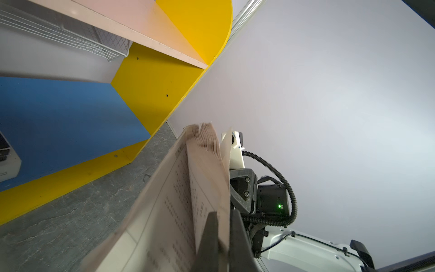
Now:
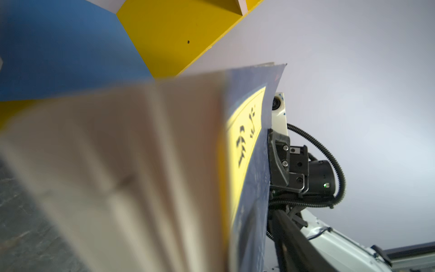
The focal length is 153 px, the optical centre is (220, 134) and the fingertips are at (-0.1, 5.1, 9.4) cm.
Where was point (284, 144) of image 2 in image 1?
[246, 177]
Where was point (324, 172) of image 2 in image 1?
[278, 195]
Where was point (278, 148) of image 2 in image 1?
[238, 182]
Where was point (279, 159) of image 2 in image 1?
[237, 192]
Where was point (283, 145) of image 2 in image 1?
[245, 178]
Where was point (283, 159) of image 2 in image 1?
[245, 190]
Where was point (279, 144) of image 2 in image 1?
[240, 178]
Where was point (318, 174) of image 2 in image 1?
[274, 196]
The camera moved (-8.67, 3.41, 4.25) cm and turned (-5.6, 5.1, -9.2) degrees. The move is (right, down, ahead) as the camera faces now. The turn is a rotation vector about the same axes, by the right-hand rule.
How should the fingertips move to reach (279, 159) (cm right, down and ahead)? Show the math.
In image 1: (237, 192)
Lens distortion: small
With the camera's turn undone = (237, 192) rotated by (5.6, -5.1, 9.2) degrees = (215, 176)
Shift in x = 215 - 279 = -64 px
Pixels from centre = 215 - 220 = -5 px
Depth = (focal length · move right - pixels from centre · move ahead) / shift = (153 · (-8.67) - (-5) · 4.25) / (-64) = (-1326.51 - (-21.25)) / (-64) = -1305.26 / (-64) = 20.4 cm
Right of the camera = (x - centre x) · depth / focal length = (279 - 220) · 20.4 / 153 = 7.9 cm
Down from the camera = (y - centre y) · depth / focal length = (159 - 134) · 20.4 / 153 = 3.3 cm
From the fingertips = (right, down, depth) - fingertips = (7.9, 3.3, 20.4) - (-0.1, 5.1, 9.4) = (8.0, -1.8, 11.0) cm
Between the fingers? no
